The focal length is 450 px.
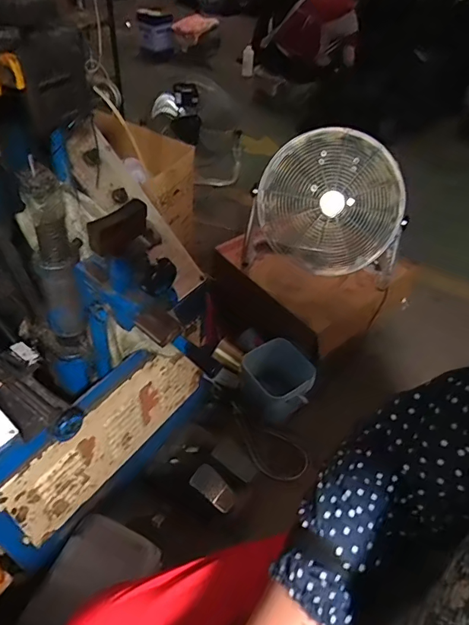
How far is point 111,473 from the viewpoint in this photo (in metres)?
1.12

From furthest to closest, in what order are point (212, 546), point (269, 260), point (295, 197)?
point (269, 260)
point (295, 197)
point (212, 546)

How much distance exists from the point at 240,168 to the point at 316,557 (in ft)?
8.24

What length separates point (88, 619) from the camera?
49.6 cm

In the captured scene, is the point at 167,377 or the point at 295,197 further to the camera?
the point at 295,197

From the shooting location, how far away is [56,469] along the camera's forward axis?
0.90 m

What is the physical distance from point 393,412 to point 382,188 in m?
1.37

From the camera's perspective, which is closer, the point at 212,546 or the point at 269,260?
the point at 212,546

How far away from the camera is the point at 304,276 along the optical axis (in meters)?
1.75

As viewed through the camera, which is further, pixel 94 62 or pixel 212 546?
pixel 94 62

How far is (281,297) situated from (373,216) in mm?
469

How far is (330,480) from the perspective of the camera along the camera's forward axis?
1.340ft

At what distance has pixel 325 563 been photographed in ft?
1.20

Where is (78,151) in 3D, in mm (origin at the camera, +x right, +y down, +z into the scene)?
(-338, -349, 969)

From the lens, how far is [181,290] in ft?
3.71

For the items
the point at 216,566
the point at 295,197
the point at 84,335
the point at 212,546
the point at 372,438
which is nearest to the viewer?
the point at 372,438

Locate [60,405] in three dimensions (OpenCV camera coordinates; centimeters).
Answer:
(-33.7, 18.0, 86.6)

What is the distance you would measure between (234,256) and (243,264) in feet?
0.17

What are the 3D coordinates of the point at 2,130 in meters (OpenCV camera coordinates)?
(-0.494, -0.387, 0.951)

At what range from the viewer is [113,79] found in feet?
6.31

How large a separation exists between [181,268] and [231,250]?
0.76 m

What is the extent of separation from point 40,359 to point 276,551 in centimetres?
62.9

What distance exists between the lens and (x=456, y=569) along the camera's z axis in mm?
275
